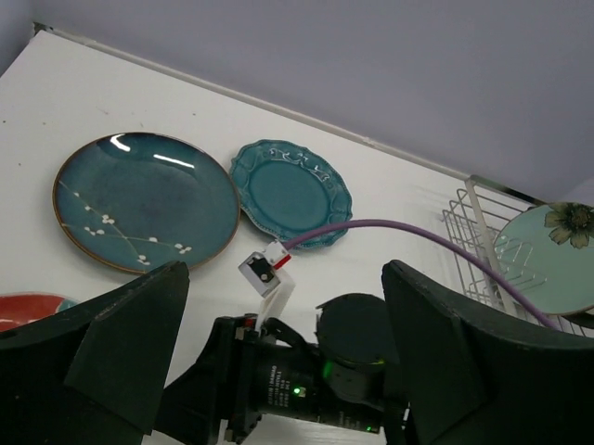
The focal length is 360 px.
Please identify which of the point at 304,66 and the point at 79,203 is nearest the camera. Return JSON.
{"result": "point at 79,203"}
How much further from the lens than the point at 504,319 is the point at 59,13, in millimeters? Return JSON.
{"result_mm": 486}
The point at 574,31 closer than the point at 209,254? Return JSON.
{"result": false}
